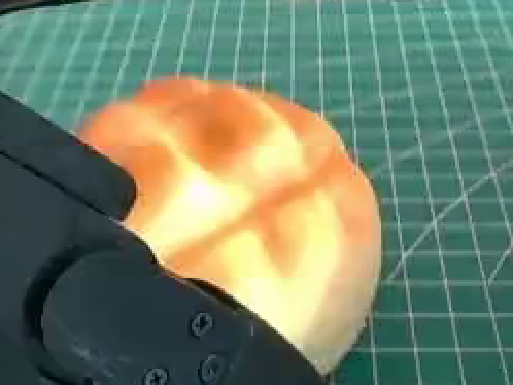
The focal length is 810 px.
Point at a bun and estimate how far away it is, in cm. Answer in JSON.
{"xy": [242, 217], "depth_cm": 16.0}
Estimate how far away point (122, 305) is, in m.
0.092
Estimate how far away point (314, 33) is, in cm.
29.4
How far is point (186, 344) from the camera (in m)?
0.097
